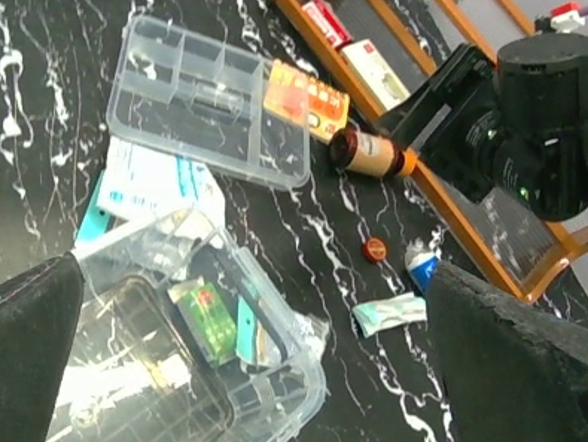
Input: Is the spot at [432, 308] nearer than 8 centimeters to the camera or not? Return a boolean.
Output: False
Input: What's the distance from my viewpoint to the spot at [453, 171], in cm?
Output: Approximately 49.7 centimeters
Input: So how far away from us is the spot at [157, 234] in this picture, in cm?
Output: Approximately 39.2 centimeters
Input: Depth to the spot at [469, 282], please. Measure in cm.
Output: Approximately 12.4 centimeters
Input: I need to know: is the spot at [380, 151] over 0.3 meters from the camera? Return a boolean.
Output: True
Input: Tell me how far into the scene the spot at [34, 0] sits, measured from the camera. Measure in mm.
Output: Approximately 545 millimeters
